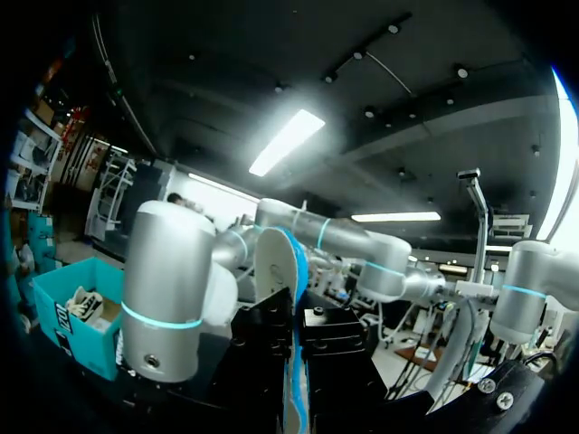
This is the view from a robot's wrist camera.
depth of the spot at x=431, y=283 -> 541 millimeters.
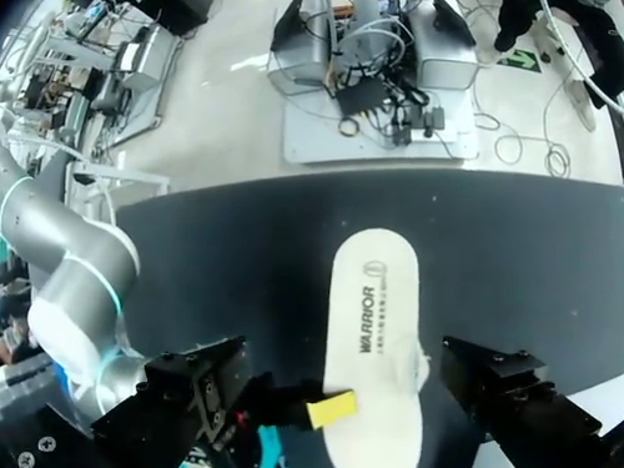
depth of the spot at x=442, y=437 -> 305 millimeters.
